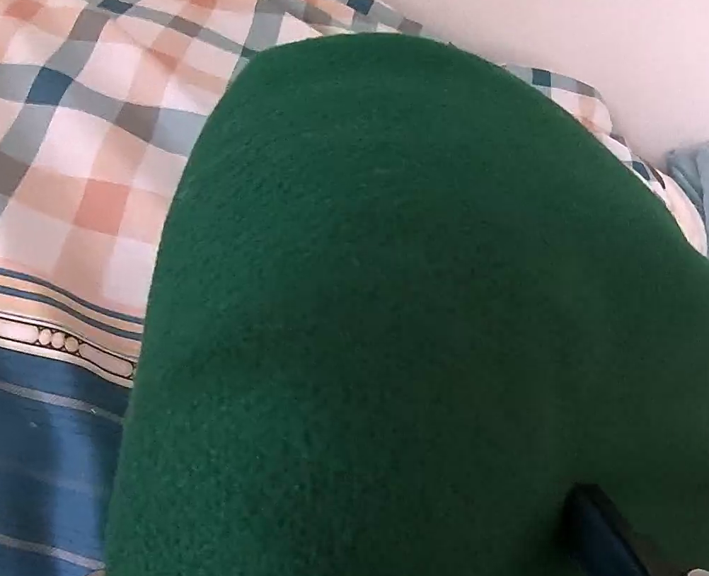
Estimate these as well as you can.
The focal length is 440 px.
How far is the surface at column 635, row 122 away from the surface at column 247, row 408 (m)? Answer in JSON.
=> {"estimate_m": 0.831}
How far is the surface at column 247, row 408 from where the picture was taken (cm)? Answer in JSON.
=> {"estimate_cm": 6.6}
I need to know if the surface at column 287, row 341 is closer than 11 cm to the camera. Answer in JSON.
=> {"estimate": true}
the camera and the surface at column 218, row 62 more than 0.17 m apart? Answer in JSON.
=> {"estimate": true}
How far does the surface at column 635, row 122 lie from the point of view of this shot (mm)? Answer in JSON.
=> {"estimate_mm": 626}
